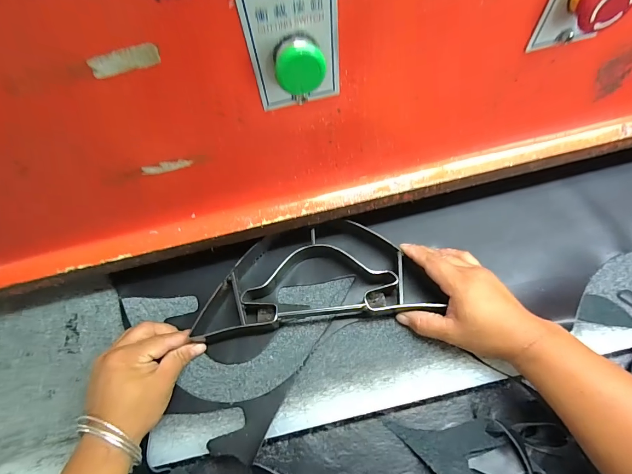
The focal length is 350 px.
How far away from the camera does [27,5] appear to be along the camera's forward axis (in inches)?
7.02

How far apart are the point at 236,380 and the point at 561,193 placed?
1.475 ft

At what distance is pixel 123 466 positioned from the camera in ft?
0.973

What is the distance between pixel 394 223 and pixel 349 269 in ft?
0.301

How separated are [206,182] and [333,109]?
14.0 centimetres

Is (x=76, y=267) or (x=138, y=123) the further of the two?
(x=76, y=267)

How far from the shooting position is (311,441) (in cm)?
36.7

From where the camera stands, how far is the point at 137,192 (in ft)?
1.065

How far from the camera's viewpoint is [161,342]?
0.349 meters

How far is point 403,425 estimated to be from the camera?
368mm

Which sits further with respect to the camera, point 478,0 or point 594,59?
point 594,59

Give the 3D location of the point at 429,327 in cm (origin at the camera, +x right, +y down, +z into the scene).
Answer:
(11.3, 9.0, 34.9)

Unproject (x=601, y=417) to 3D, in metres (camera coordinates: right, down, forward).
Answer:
(0.218, 0.139, 0.268)

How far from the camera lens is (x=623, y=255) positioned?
39.6cm

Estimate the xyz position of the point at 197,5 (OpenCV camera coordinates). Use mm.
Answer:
(-67, -132, 199)

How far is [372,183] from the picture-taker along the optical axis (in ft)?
1.252

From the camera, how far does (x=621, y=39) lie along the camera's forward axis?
300 millimetres

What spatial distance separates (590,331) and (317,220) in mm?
306

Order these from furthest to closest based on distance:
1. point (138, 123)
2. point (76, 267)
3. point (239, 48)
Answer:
point (76, 267) > point (138, 123) > point (239, 48)

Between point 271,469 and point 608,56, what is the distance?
19.66 inches

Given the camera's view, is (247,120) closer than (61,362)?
Yes

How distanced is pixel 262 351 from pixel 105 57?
11.56 inches

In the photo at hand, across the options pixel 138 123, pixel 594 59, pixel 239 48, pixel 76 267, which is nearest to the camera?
pixel 239 48
